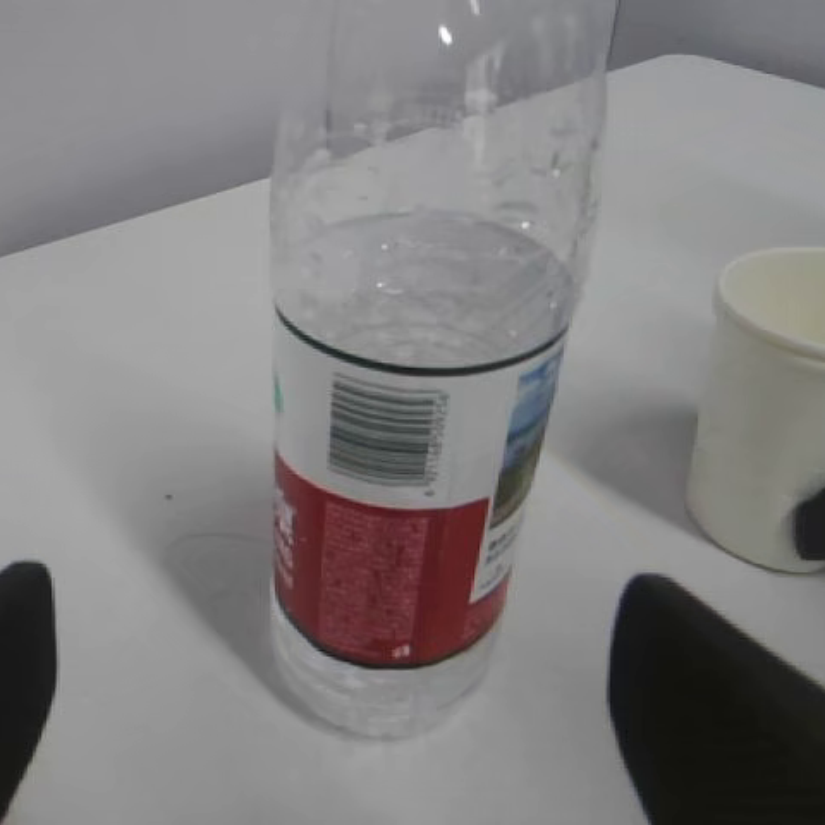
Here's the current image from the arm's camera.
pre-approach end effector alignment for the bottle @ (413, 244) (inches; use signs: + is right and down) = 0.5, -1.6
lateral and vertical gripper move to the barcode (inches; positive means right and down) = 0.3, -0.3
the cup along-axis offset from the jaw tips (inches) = 5.1
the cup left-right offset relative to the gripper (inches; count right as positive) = 5.3
